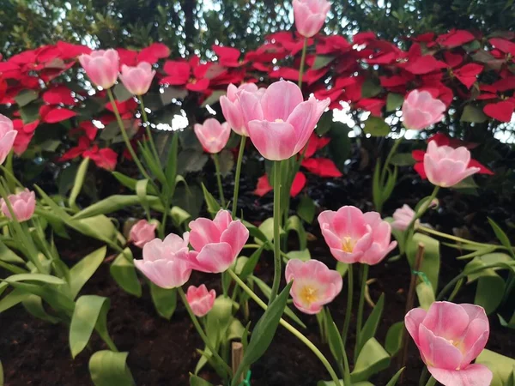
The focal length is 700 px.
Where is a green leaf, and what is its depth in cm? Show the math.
Position in the image: (372, 323)
Endpoints: (358, 354), (384, 294)
Span in pixels = √((384 - 358)² + (354 - 294)²) = 65 px
Real span ≈ 7.5 cm
Distance from the camera = focal length · real span / span in pixels = 700 · 7.5 / 65 = 80.8 cm
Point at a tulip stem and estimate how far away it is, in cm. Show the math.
Position in the image: (275, 232)
Endpoints: (270, 304), (277, 161)
Span in pixels = √((277 - 270)² + (304 - 161)²) = 143 px
Real span ≈ 12.9 cm
Distance from the camera = focal length · real span / span in pixels = 700 · 12.9 / 143 = 63.1 cm
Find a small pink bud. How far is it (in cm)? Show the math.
Position in the image: (200, 299)
Endpoints: (194, 286), (206, 313)
Span in pixels = √((206 - 194)² + (313 - 286)²) = 30 px
Real span ≈ 3.5 cm
Distance from the camera = focal length · real span / span in pixels = 700 · 3.5 / 30 = 81.7 cm
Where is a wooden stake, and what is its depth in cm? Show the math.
Position in the image: (409, 304)
Endpoints: (399, 383), (420, 243)
Span in pixels = √((420 - 399)² + (383 - 243)²) = 142 px
Real span ≈ 17.7 cm
Distance from the camera = focal length · real span / span in pixels = 700 · 17.7 / 142 = 87.3 cm
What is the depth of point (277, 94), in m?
0.58
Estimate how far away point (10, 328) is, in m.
0.99
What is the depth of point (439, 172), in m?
0.81
